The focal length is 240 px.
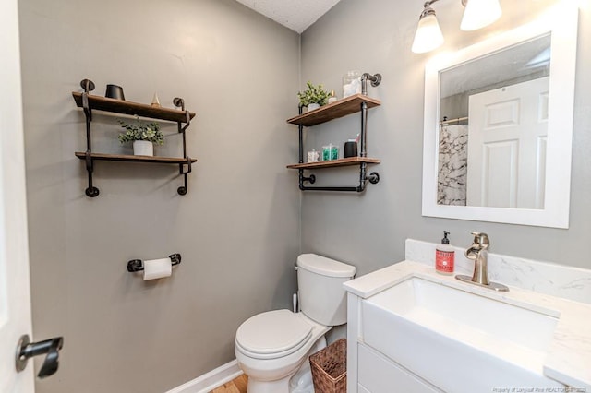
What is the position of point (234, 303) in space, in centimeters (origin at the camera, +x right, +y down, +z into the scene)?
(-42, 73, 166)

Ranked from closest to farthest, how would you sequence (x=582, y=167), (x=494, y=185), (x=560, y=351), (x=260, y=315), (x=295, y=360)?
(x=560, y=351)
(x=582, y=167)
(x=494, y=185)
(x=295, y=360)
(x=260, y=315)

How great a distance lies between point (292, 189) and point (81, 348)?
1.49 meters

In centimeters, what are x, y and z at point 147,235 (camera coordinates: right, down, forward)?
(-82, 22, 135)

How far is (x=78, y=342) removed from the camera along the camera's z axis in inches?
46.5

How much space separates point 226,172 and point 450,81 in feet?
4.33

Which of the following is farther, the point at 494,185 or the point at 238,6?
the point at 238,6

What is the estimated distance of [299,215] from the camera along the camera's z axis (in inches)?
77.8

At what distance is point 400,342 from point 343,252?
802 millimetres

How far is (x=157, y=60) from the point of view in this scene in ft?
4.44

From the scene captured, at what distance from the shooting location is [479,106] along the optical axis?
1050mm

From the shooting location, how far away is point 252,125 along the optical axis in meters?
1.71

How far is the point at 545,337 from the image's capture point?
78cm

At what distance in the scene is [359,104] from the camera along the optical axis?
1.38 metres

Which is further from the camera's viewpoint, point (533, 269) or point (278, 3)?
point (278, 3)

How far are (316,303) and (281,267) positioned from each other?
0.45 metres

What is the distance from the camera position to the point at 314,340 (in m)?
1.41

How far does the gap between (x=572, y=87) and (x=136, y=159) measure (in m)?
1.76

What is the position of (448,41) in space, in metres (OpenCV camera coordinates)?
(0.71, -0.72, 1.13)

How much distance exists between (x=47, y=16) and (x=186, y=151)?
793 millimetres

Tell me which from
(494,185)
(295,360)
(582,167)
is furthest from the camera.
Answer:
(295,360)

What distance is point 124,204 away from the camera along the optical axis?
128 centimetres

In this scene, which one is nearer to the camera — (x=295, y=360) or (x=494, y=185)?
(x=494, y=185)
